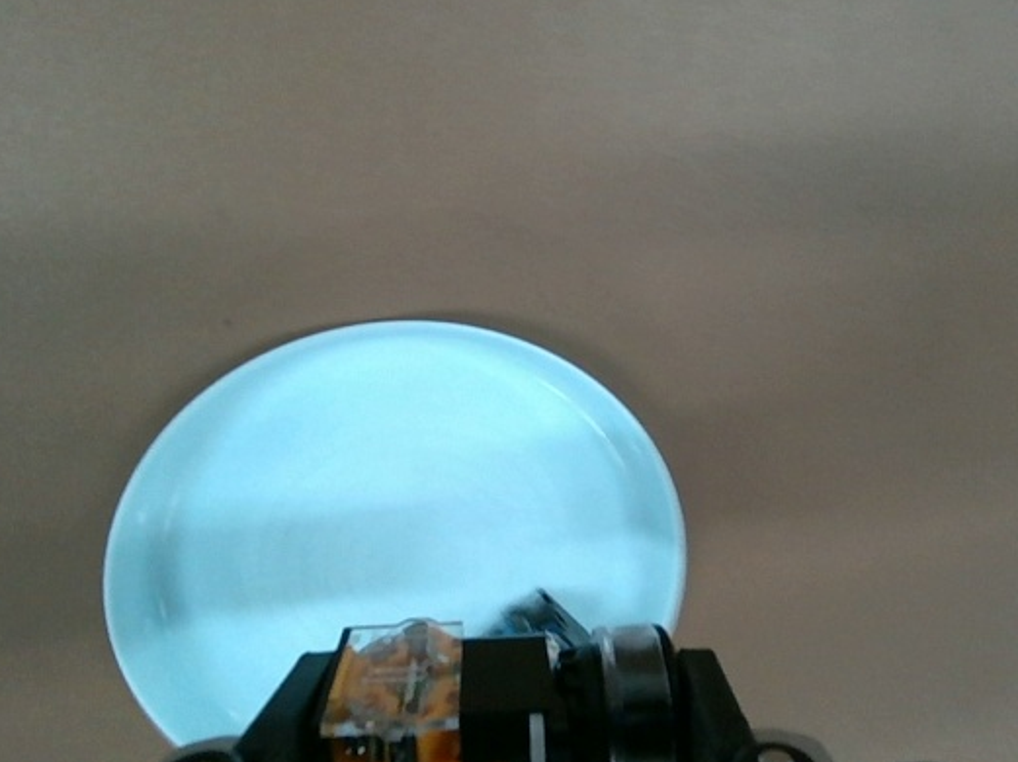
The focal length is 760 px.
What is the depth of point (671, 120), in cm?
23.8
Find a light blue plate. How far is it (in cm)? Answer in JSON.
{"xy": [393, 471], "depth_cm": 25.3}
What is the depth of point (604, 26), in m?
0.225
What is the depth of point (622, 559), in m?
0.279
